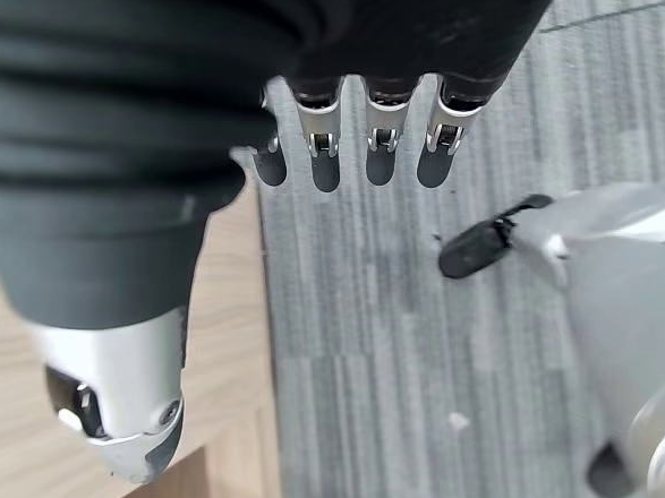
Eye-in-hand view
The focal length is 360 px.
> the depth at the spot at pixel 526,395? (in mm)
Somewhere near 558mm.
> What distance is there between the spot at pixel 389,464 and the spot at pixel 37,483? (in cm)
Somewhere around 50.8cm.
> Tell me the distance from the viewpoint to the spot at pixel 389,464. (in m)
Around 0.594m.
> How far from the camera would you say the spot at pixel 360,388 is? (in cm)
60.8cm, roughly.
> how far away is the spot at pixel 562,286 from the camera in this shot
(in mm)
Its depth is about 290mm.
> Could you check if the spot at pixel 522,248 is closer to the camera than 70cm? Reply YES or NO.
YES.
